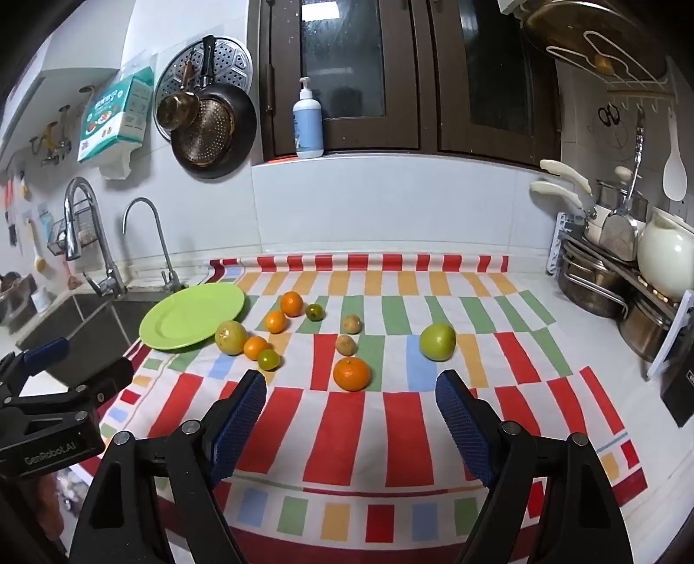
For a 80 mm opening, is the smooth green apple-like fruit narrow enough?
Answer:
yes
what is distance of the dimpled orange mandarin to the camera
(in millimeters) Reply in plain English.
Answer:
The dimpled orange mandarin sits about 290 mm away.
